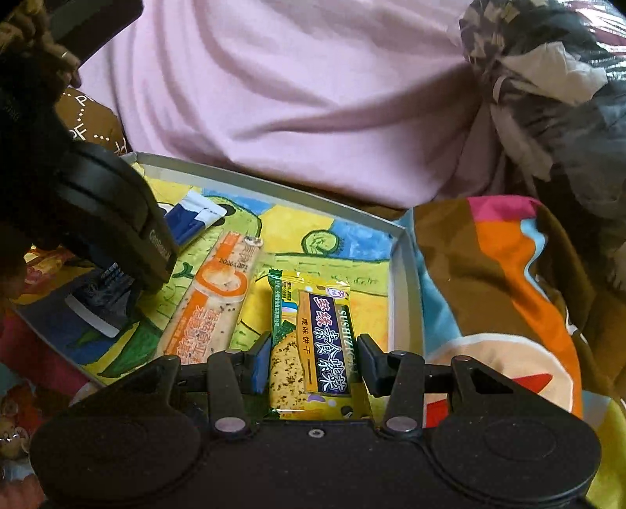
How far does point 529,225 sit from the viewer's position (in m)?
0.26

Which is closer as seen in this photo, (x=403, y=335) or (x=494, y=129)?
(x=403, y=335)

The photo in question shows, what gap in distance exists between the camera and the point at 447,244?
0.841ft

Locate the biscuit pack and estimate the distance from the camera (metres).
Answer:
(313,340), 0.134 metres

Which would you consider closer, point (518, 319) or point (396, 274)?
point (518, 319)

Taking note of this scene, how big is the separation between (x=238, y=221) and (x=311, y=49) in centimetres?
29.6

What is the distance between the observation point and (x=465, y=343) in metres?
0.17

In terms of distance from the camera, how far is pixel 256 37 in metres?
0.33

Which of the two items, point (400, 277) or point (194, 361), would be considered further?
point (400, 277)

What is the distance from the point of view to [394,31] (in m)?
0.34

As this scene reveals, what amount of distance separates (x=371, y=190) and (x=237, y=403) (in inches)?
14.56

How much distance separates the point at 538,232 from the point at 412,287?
0.18m

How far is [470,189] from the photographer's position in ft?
1.33

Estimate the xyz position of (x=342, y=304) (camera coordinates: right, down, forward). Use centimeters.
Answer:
(1.4, 1.9, 15.7)

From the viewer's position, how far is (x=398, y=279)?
25.4cm

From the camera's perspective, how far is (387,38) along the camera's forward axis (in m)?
0.35

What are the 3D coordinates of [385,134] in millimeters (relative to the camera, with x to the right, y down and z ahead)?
(104, -206, 406)
